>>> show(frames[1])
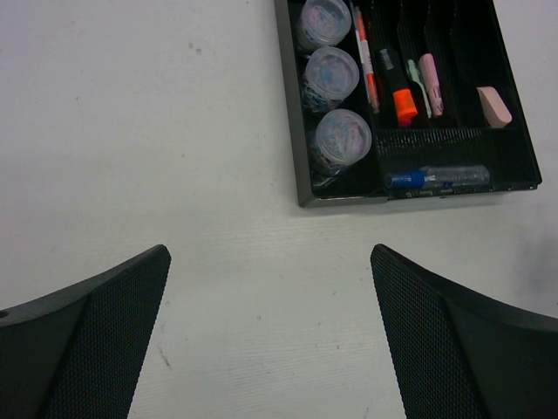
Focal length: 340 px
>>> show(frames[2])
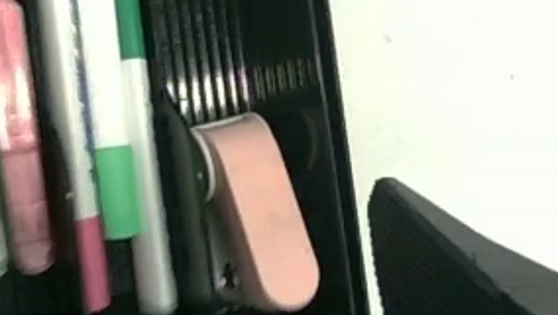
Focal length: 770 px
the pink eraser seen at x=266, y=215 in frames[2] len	0.065m
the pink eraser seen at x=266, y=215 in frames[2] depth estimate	0.247m
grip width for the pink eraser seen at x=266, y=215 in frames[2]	0.026m
